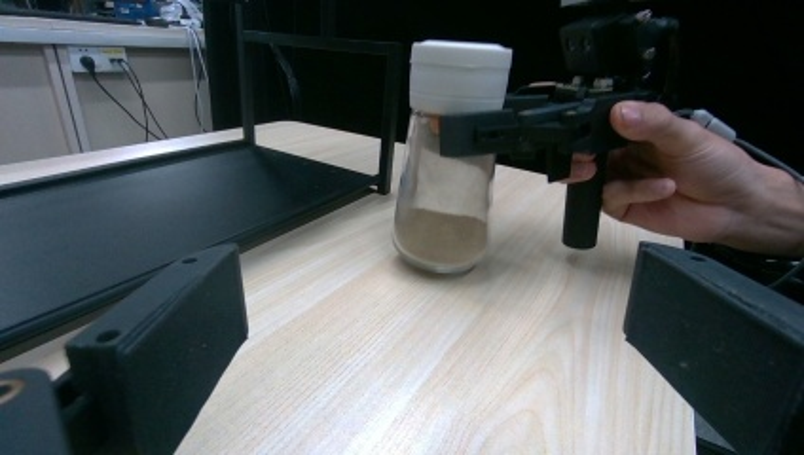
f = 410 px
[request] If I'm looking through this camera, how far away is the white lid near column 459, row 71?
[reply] It's roughly 0.209 meters from the lens.
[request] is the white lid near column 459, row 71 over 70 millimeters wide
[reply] no
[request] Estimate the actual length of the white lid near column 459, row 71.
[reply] Probably 0.051 meters.
